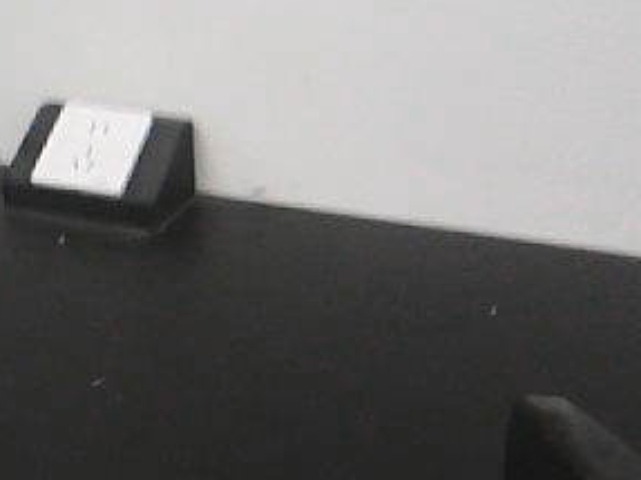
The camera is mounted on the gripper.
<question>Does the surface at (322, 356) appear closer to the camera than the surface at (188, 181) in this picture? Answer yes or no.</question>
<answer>Yes</answer>
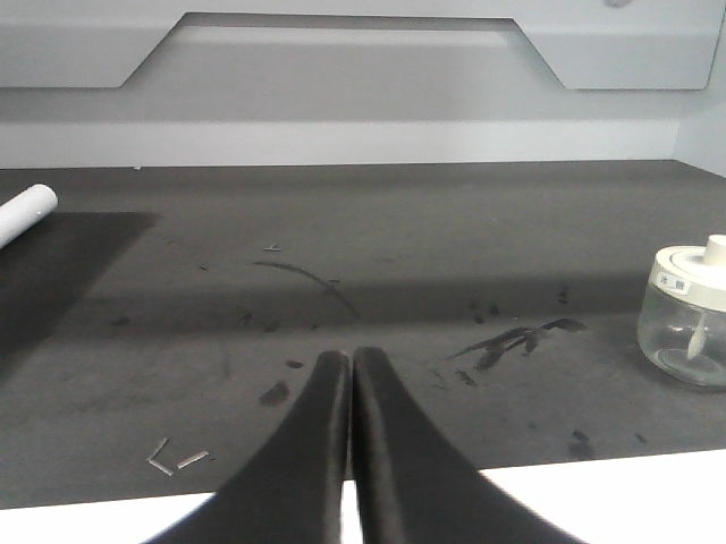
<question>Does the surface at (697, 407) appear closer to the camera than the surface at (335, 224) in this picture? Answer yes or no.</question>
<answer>Yes</answer>
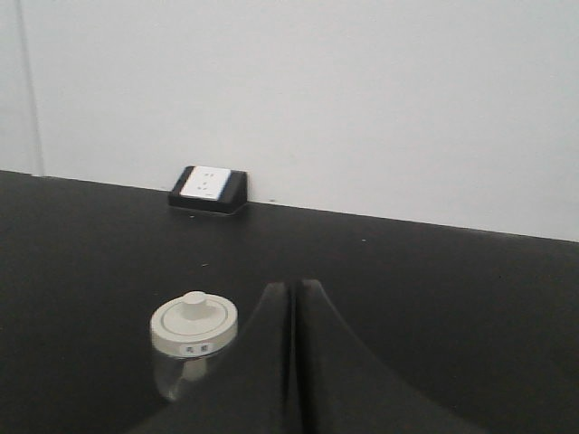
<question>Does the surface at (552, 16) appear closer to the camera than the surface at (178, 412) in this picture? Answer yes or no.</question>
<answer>No</answer>
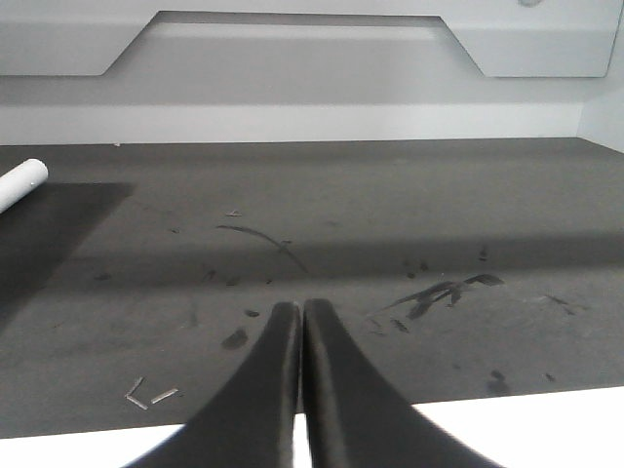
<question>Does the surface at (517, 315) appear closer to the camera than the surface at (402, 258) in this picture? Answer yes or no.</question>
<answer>Yes</answer>
